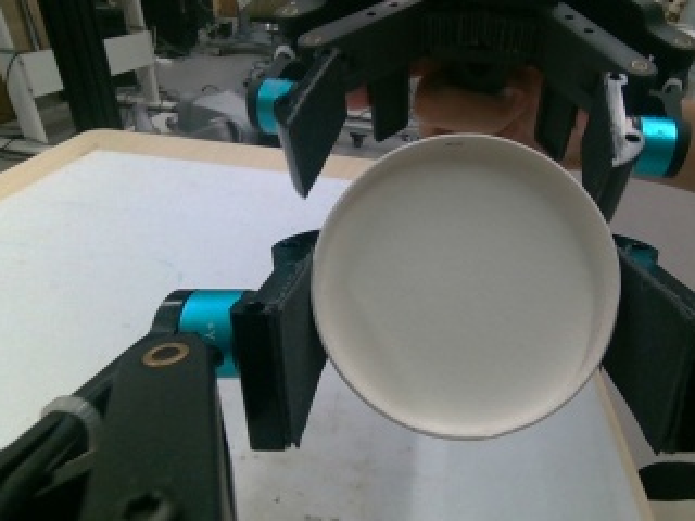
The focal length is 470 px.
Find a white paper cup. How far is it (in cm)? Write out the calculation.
Location: (465, 276)
Opposite edges: (313, 286), (617, 286)
Apparent size = 617 - 313 = 304 px
Real size ~ 5.5 cm
Depth = focal length * real size / apparent size = 470 * 5.5 / 304 = 8.5 cm
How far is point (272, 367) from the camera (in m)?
0.074
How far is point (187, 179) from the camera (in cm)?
49.5
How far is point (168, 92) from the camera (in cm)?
270.8
